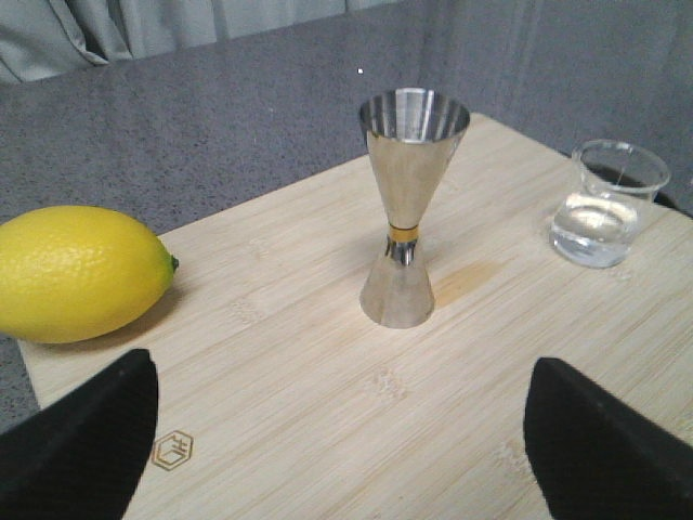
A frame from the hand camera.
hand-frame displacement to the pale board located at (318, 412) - 11 mm left; 88 mm down; 104 mm forward
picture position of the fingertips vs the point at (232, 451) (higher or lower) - higher
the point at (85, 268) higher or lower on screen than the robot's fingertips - higher
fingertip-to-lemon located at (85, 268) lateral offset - 113 mm left
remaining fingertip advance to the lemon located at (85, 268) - 121 mm
